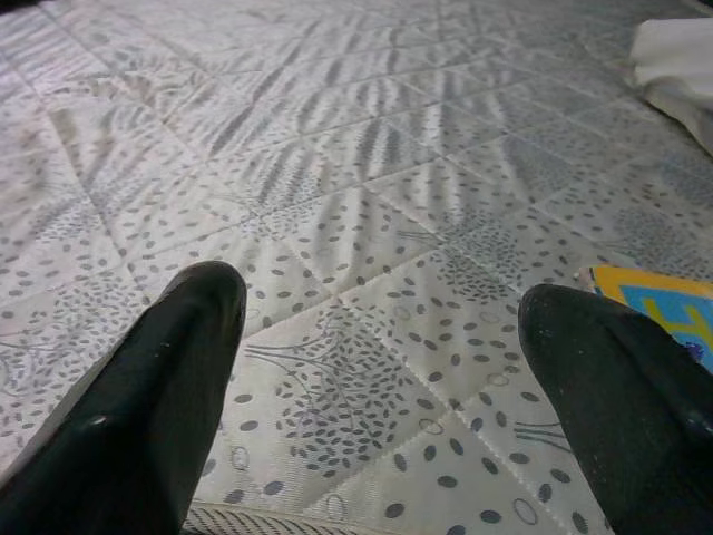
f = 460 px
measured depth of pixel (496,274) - 31.2 cm
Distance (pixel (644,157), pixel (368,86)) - 31.8 cm
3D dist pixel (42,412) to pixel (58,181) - 22.9 cm
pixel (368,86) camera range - 55.8 cm
